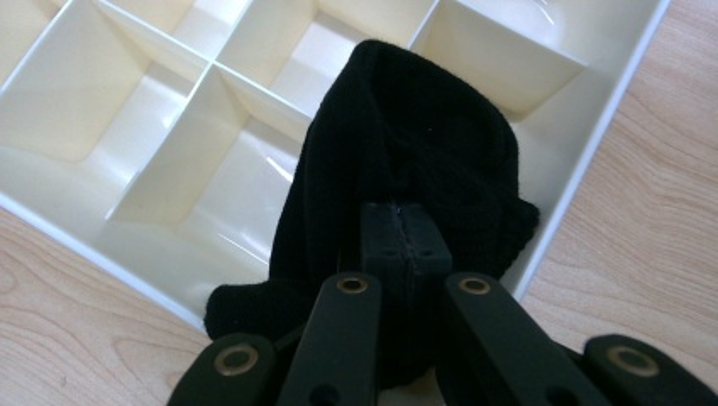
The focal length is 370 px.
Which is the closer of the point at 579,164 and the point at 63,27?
the point at 579,164

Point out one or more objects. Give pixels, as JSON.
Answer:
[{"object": "sock", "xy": [407, 153]}]

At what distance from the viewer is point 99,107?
0.163 m

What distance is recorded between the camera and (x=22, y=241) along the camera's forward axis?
0.553 ft

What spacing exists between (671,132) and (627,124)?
0.067 ft

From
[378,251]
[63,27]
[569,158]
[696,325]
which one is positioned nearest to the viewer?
[378,251]

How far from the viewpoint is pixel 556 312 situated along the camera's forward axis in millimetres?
161

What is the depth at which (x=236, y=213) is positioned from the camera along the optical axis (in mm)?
167

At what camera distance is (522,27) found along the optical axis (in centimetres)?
17.8

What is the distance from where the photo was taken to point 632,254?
0.538 feet

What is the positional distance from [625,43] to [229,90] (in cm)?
13.3

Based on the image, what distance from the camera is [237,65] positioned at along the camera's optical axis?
14.2 cm

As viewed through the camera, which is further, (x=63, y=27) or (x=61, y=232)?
(x=63, y=27)

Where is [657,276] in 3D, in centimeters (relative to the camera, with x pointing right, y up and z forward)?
(13.3, -3.3, 16.2)

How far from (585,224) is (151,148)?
203mm

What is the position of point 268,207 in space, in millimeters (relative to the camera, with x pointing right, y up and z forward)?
(-41, -2, 168)

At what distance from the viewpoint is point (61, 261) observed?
0.548 ft

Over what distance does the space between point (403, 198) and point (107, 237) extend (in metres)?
0.085
